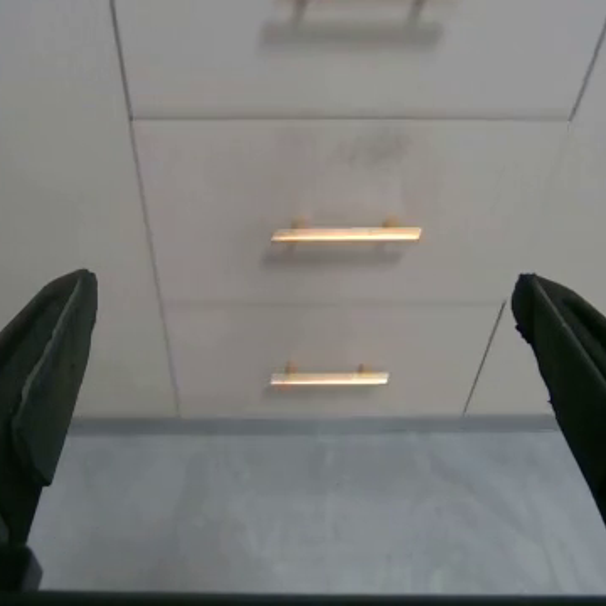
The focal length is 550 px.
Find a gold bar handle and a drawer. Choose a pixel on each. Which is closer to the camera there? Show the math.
Gold bar handle: at (362, 377), depth: about 76.0 cm
Drawer: at (485, 59), depth: about 47.5 cm
Depths: 47.5 < 76.0
Closer to the camera: drawer
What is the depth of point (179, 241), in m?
0.593
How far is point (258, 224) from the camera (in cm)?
58.5
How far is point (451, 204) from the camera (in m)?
0.576
